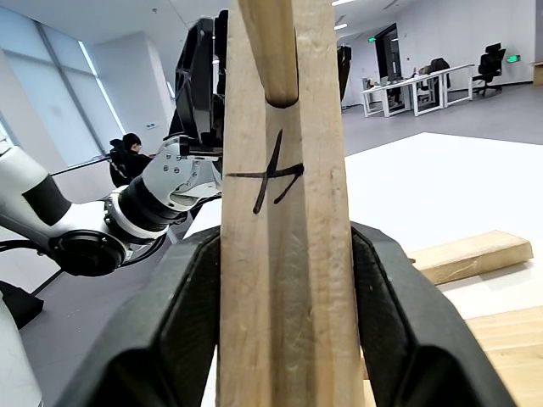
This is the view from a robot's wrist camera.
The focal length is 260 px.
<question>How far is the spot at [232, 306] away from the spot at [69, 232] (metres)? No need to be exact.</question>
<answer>Around 0.28 m</answer>
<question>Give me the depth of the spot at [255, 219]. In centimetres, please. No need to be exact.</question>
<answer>Around 8 cm</answer>
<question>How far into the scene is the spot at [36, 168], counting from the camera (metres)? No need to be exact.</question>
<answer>Around 0.26 m</answer>
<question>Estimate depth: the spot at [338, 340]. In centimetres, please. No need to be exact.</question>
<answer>Around 7 cm</answer>
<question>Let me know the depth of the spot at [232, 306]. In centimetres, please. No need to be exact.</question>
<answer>Around 8 cm</answer>
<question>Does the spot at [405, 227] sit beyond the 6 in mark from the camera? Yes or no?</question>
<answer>Yes</answer>
